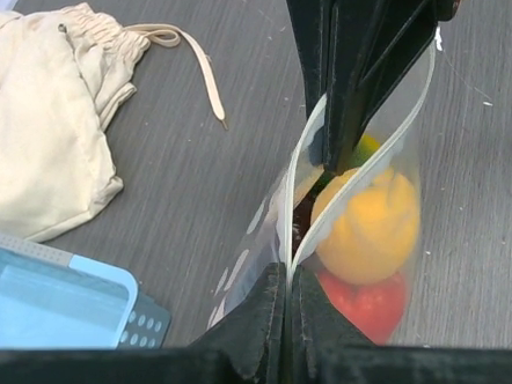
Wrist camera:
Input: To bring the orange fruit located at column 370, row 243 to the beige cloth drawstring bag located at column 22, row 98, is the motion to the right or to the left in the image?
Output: left
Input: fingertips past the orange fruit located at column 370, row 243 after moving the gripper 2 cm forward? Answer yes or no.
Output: no
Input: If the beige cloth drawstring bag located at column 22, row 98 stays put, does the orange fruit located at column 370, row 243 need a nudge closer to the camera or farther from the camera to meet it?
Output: farther
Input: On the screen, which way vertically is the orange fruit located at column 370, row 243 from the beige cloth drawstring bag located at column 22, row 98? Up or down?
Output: down
